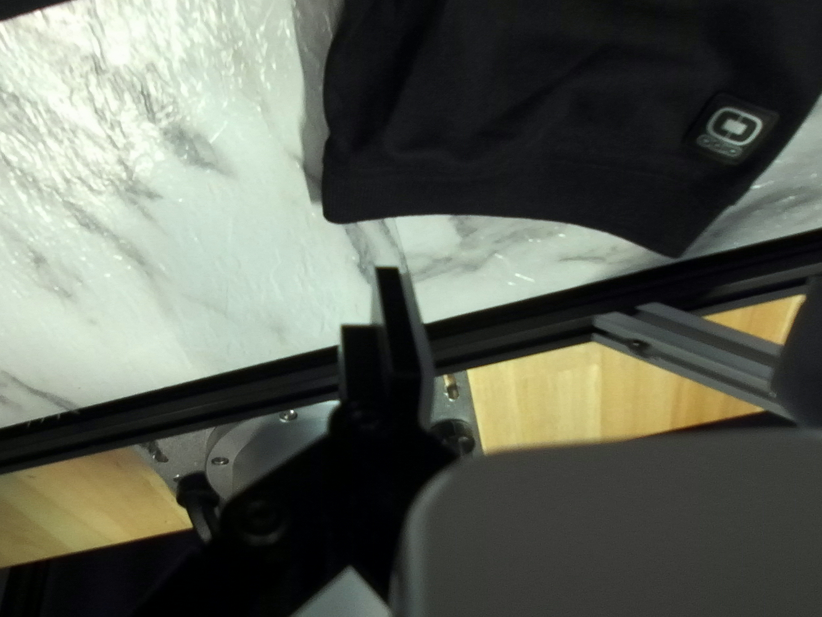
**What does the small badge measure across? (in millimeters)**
approx. 23 mm

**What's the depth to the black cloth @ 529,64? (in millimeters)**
approx. 214 mm

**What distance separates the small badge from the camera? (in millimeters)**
approx. 232 mm

